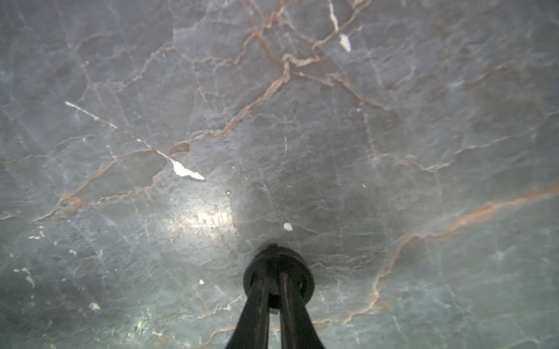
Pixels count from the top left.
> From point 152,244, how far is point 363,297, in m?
0.117
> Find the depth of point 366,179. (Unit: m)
0.089
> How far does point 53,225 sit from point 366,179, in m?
0.162
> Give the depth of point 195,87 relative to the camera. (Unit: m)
0.083
